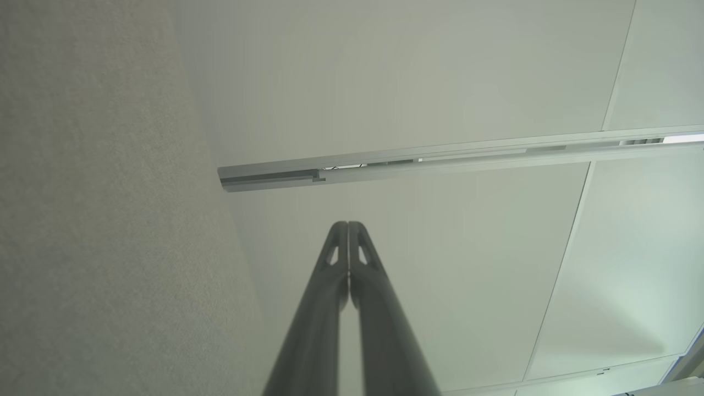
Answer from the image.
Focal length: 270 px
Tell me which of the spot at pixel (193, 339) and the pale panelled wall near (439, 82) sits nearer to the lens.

spot at pixel (193, 339)

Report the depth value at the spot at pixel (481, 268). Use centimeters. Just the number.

90.2

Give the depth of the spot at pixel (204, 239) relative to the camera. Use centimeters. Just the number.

31.0

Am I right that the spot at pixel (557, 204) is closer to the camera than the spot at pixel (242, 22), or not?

No

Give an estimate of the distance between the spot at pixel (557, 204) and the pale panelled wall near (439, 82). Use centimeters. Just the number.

55.5

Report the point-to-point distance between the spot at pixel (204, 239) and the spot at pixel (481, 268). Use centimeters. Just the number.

86.0

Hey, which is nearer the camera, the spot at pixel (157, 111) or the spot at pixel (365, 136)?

spot at pixel (157, 111)

